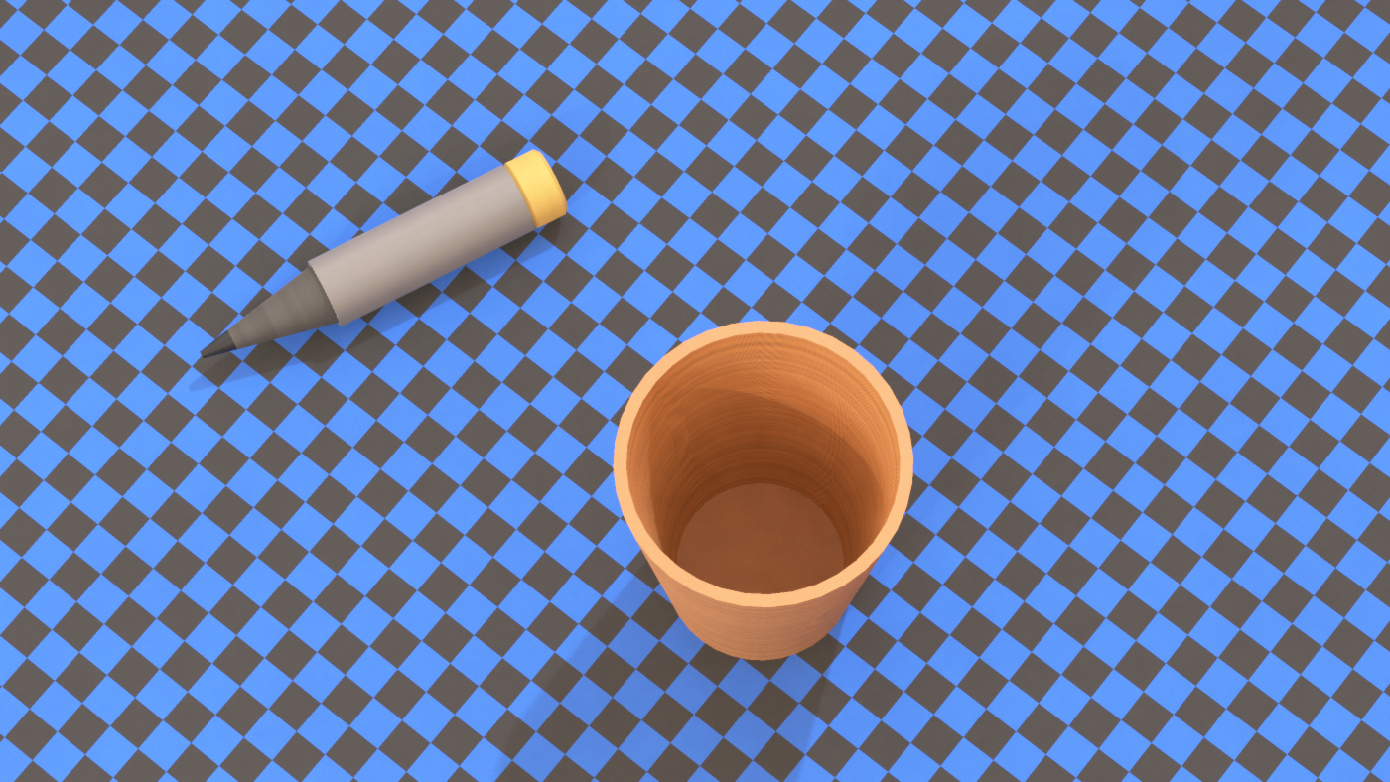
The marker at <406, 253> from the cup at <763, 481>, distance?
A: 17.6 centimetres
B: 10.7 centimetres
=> B: 10.7 centimetres
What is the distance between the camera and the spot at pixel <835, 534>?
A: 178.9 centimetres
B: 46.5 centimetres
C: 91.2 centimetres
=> C: 91.2 centimetres
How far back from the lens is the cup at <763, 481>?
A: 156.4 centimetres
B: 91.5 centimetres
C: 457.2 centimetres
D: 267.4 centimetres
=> B: 91.5 centimetres
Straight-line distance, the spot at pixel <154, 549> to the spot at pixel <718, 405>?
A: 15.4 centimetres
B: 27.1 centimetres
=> A: 15.4 centimetres
